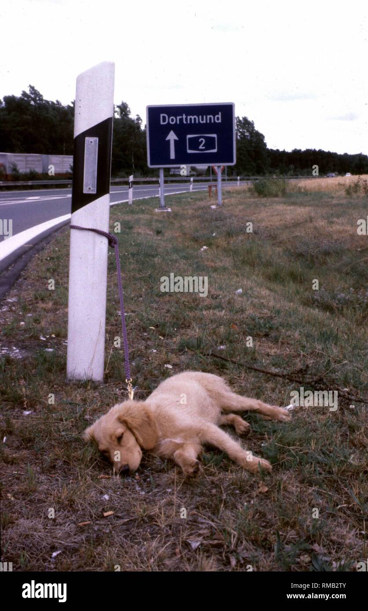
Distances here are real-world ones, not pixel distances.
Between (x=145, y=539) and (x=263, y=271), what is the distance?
716cm

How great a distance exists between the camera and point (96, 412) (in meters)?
3.28

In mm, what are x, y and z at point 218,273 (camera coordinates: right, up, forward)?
(516, 477, 8086)

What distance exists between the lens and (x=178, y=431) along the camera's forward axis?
2910mm

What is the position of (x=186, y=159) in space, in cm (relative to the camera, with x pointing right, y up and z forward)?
(4, 240, 888)

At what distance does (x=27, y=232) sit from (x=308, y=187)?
60.2ft

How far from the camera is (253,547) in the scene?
212 centimetres

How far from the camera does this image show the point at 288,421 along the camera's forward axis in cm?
322

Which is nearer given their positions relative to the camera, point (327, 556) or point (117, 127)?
point (327, 556)

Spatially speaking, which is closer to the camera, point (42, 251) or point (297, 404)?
point (297, 404)

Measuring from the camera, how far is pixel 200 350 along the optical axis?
172 inches

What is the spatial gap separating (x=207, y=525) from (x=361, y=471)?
0.86 meters

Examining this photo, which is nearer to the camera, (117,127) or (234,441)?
(234,441)

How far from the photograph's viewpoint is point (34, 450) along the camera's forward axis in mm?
2836

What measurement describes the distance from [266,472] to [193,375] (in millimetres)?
1004

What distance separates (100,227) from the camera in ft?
11.7

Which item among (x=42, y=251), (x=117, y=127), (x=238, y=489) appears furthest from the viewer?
(x=117, y=127)

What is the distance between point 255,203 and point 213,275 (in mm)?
12777

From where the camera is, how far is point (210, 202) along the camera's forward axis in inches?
907

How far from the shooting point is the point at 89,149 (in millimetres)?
3520

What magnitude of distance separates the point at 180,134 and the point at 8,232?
4.18 metres

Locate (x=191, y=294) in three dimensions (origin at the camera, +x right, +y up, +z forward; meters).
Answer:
(0.09, 0.13, 6.19)

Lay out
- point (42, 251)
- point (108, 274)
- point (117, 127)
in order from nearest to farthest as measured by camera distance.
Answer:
point (108, 274)
point (42, 251)
point (117, 127)
